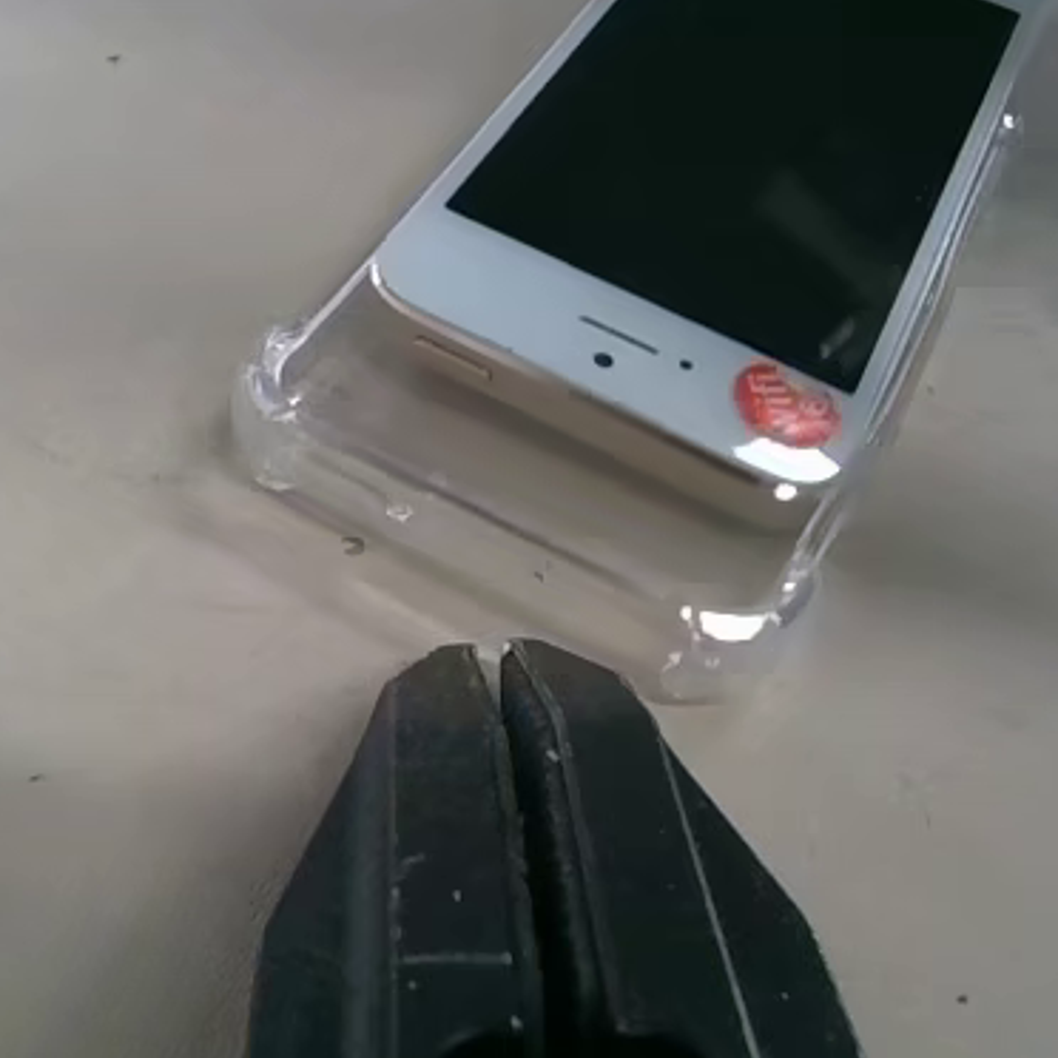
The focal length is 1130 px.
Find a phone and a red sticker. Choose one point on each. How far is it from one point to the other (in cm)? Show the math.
Phone: pixel (692, 237), depth ~ 12.5 cm
Red sticker: pixel (789, 408), depth ~ 11.2 cm
Difference in the image plane ~ 2.3 cm
Depth difference = 12.5 - 11.2 = 1.3 cm
Straight-line distance = sqrt(difference in the image plane**2 + depth difference**2) = sqrt(2.3**2 + 1.3**2) = 2.6 cm
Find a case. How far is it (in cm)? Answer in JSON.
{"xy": [592, 556], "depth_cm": 11.1}
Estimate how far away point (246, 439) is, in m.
0.116
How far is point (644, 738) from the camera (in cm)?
8.3
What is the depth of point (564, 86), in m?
0.139
